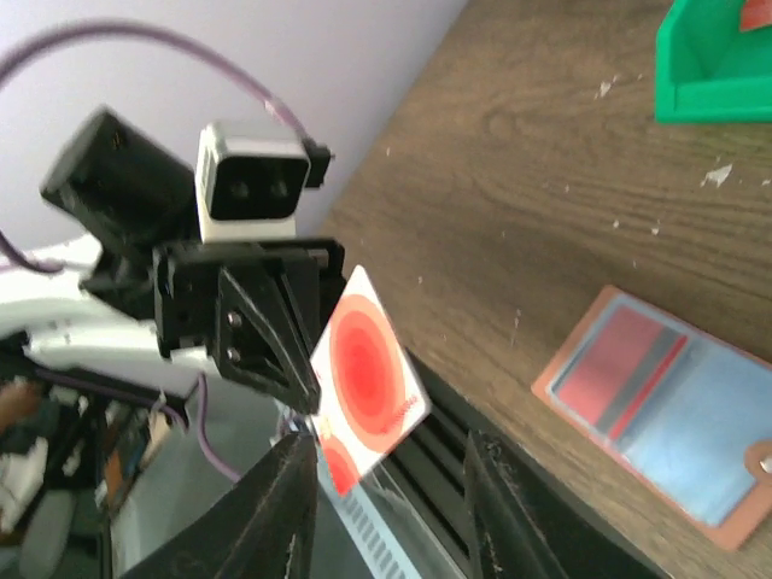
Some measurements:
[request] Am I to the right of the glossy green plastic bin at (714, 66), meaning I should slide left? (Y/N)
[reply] N
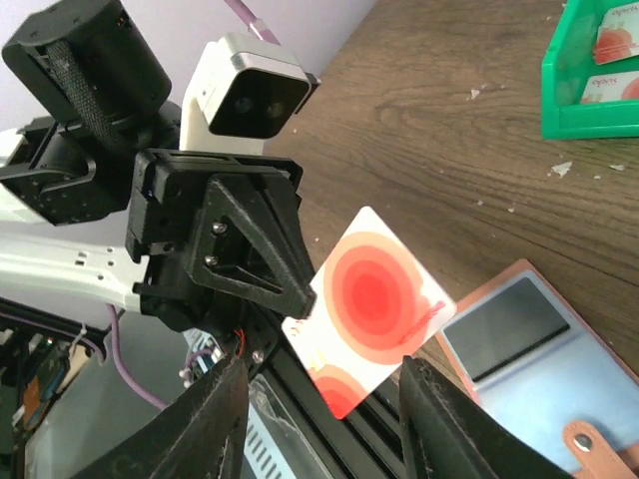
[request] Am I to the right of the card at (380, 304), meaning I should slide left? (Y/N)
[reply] N
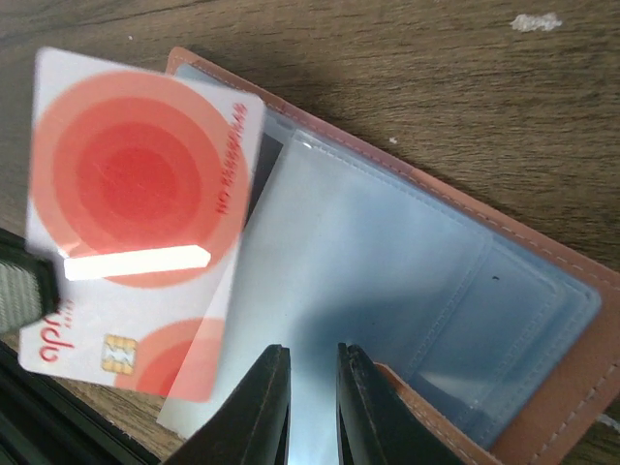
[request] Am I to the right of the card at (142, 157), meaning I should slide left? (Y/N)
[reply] Y
